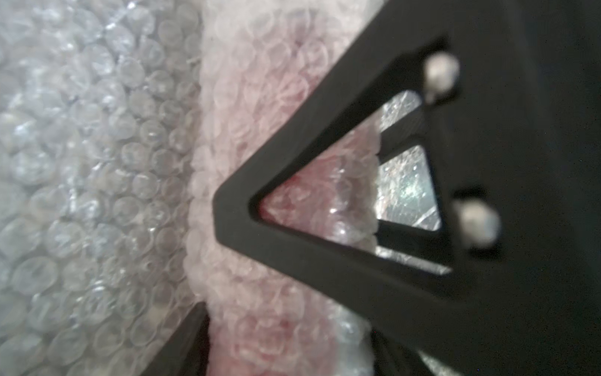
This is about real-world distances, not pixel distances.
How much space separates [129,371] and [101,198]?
6.3cm

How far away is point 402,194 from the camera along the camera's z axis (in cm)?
16.7

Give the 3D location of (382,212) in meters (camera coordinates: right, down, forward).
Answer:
(0.050, 0.014, 0.158)

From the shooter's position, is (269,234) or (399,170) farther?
(399,170)

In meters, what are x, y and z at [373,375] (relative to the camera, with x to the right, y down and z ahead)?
(0.023, 0.056, 0.085)

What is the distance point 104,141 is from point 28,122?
0.075 ft

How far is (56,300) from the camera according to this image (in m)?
0.085

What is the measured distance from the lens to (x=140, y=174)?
0.097 m

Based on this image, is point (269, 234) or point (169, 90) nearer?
point (269, 234)

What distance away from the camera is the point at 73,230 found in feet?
0.286

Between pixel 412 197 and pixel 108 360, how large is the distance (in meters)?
0.173

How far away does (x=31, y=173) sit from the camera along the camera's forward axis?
0.267 ft

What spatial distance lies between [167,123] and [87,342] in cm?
8.2

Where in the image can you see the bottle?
(278, 113)

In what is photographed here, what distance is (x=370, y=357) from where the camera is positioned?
0.081m

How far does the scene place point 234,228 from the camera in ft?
0.242

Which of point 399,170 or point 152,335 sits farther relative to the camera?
point 399,170

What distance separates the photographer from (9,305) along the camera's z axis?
0.079 meters
